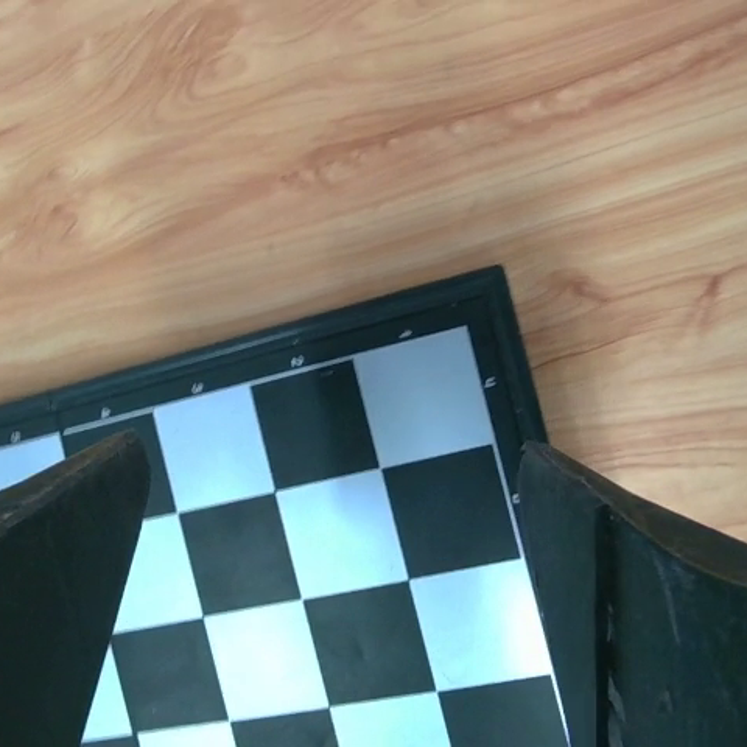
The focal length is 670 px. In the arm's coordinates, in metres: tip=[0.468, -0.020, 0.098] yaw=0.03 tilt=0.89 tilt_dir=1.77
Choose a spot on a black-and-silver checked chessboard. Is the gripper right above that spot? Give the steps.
Black-and-silver checked chessboard: at (329, 613)
Spot straight below the gripper: (381, 427)
Offset right in the picture ≈ -0.018 m
Offset up in the picture ≈ -0.059 m
Picture right, in the arm's axes = (cos(yaw), sin(yaw)) = (cos(0.03), sin(0.03)) = (1.000, 0.030)
Picture up, in the arm's axes = (-sin(yaw), cos(yaw)) = (-0.030, 1.000)
Move = offset right * picture right + offset up * picture up = -0.018 * (1.000, 0.030) + (-0.059) * (-0.030, 1.000) = (-0.016, -0.060) m
New position = tip + move = (0.468, -0.020) + (-0.016, -0.060) = (0.452, -0.080) m
Length of the move = sqrt((-0.016)^2 + (-0.060)^2) = 0.062 m
Lined up (within 0.02 m)? 0.062 >= 0.02, so no
